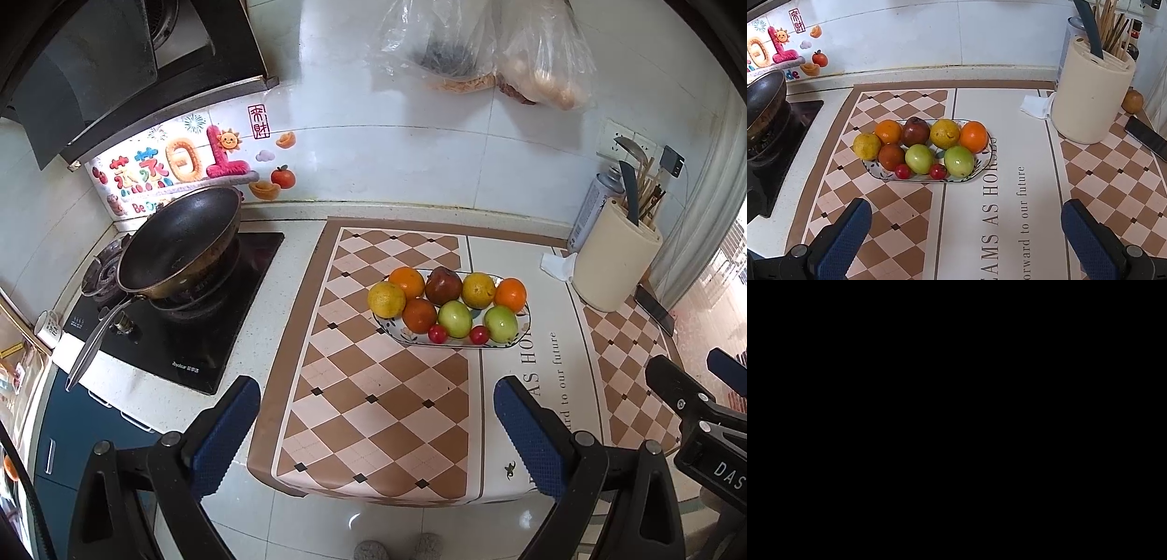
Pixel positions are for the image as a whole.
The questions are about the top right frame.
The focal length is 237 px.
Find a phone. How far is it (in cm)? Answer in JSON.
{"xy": [1148, 138], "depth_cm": 48.3}
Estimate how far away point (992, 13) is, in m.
0.518
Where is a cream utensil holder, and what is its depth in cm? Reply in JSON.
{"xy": [1091, 99], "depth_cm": 41.0}
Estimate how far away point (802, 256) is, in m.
0.064
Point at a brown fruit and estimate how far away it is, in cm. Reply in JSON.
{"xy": [1131, 102], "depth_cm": 52.8}
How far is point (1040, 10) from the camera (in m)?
0.499
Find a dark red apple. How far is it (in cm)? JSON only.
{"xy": [915, 131], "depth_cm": 46.5}
